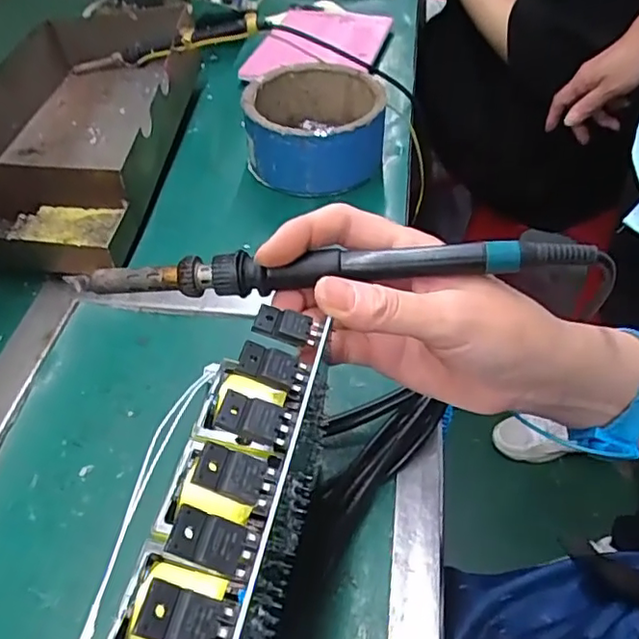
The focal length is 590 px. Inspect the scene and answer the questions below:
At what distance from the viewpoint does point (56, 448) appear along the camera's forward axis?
362 mm

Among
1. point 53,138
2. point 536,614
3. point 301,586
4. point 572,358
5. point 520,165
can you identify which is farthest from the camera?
point 520,165

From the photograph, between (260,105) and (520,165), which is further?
(520,165)

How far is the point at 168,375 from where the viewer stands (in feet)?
1.283

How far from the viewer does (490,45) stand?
0.911 meters

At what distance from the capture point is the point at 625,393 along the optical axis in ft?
0.957

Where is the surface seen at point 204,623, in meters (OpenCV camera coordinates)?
(-0.033, 0.087, 0.168)

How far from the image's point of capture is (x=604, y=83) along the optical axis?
67.3 cm

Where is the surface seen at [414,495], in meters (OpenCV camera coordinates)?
(0.053, 0.098, 0.327)

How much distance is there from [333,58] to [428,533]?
44.9 centimetres

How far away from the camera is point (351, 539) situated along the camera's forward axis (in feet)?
1.037

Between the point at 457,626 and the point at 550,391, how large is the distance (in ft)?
0.787

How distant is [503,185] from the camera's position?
1011 mm

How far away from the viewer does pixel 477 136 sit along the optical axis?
1005mm

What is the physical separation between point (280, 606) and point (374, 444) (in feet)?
0.330

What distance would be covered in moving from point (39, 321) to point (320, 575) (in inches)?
10.73

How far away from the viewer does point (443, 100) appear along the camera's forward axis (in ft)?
3.143

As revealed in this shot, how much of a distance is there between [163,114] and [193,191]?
70mm

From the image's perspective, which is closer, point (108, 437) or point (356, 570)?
point (356, 570)

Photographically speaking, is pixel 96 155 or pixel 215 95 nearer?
pixel 96 155

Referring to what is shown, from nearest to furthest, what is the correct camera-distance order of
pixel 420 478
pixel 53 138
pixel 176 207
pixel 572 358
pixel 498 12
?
pixel 572 358, pixel 420 478, pixel 176 207, pixel 53 138, pixel 498 12

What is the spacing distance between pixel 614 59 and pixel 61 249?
2.012 ft

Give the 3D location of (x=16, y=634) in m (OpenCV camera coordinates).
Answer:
(-0.150, 0.156, 0.291)
